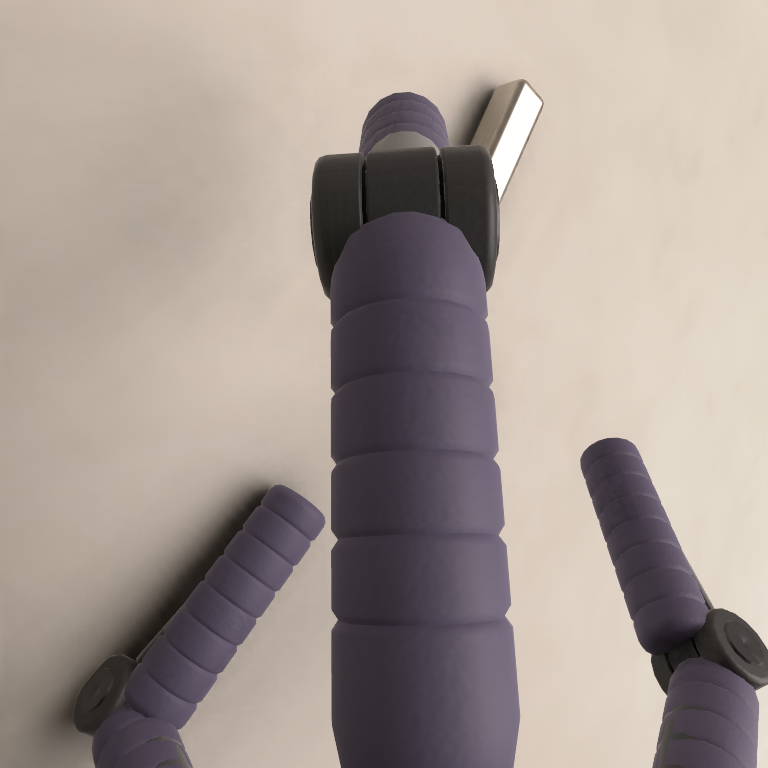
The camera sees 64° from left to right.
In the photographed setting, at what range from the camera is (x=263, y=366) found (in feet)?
0.42

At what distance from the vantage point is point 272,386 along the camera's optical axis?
0.13m

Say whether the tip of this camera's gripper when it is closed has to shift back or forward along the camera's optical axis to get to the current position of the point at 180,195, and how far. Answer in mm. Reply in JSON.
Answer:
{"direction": "back", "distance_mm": 21}

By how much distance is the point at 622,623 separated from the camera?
0.23 metres

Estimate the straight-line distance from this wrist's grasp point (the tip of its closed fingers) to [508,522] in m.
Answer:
0.07

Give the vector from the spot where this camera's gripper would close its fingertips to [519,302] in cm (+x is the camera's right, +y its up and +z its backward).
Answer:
(3.0, 2.3, -3.4)

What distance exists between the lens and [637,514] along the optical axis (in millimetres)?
127

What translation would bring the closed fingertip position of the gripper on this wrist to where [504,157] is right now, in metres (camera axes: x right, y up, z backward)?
(0.021, 0.053, -0.009)

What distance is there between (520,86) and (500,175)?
0.02 meters

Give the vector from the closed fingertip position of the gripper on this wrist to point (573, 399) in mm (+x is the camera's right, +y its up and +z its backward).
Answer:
(51, -4, -55)

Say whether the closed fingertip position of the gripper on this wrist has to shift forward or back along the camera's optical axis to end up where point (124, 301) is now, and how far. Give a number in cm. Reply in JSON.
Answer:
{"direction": "back", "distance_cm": 2.3}

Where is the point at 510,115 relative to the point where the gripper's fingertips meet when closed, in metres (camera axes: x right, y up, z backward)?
(0.022, 0.063, -0.008)

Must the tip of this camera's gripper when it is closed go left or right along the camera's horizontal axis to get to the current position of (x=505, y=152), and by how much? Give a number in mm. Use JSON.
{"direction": "right", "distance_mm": 21}

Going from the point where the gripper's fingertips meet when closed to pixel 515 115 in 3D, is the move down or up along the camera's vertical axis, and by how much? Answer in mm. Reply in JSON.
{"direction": "up", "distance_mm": 63}

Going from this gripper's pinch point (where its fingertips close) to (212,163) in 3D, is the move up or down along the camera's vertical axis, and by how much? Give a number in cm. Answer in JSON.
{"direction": "up", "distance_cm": 4.2}

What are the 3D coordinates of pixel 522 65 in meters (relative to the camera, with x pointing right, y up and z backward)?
(0.035, 0.080, -0.153)

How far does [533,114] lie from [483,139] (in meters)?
0.01

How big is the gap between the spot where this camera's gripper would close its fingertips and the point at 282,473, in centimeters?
3.5

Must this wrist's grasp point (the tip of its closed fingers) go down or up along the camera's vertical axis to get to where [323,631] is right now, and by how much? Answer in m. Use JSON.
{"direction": "down", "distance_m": 0.059}
